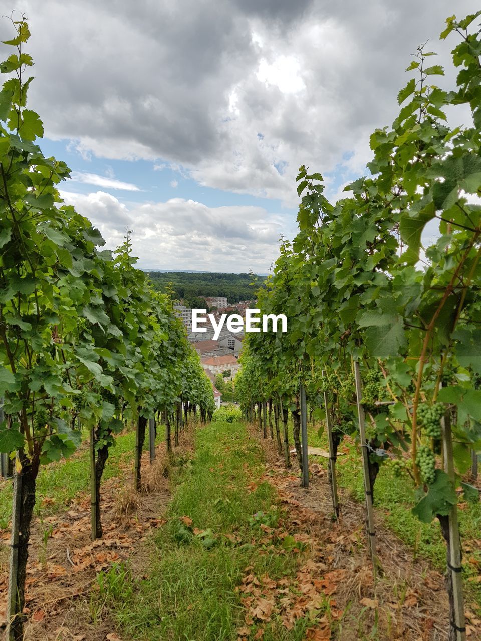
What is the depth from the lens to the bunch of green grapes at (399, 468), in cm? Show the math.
Edges: (390, 468), (408, 468)
True size across the view ≈ 9.2 cm
Size in the image = 408 - 390 = 18 px
Focal length ≈ 350 px
Depth = focal length × true size / size in the image = 350 × 9.2 / 18 = 178.9 cm
